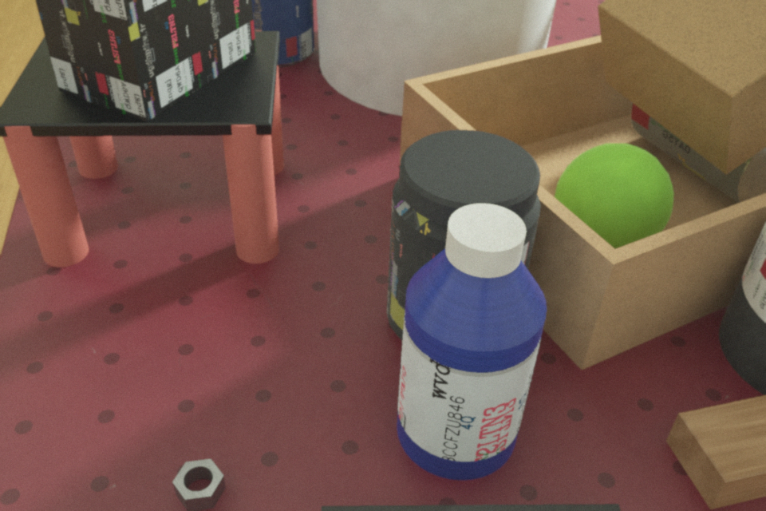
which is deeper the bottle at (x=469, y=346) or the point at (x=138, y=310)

The point at (x=138, y=310).

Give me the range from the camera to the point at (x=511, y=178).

36.0 cm.

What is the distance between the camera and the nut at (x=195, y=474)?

34.9 cm.

